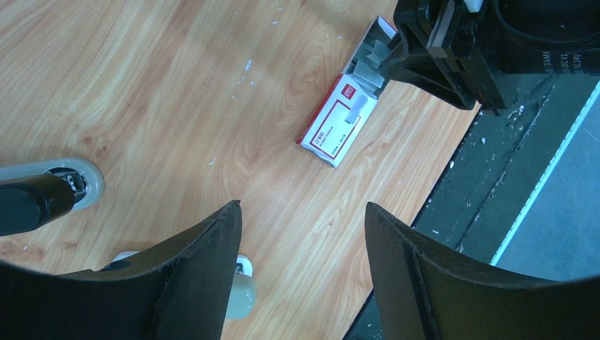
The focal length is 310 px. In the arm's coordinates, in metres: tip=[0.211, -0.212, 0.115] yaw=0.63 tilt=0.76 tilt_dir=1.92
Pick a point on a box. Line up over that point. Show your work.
Box: at (347, 106)
Spot straight below the gripper: (268, 172)
Error right in the picture ≈ 0.063 m
Error up in the picture ≈ 0.054 m
Picture right, in the arm's axes = (cos(yaw), sin(yaw)) = (cos(0.63), sin(0.63)) = (0.808, 0.589)
Picture up, in the arm's axes = (-sin(yaw), cos(yaw)) = (-0.589, 0.808)
Move = error right × picture right + error up × picture up = 0.063 × (0.808, 0.589) + 0.054 × (-0.589, 0.808) = (0.019, 0.081) m
Goal = tip + move = (0.211, -0.212) + (0.019, 0.081) = (0.230, -0.131) m
Length of the move = √(0.019² + 0.081²) = 0.083 m
Lined up before the move (within 0.02 m)? 0.083 ≥ 0.02, so no
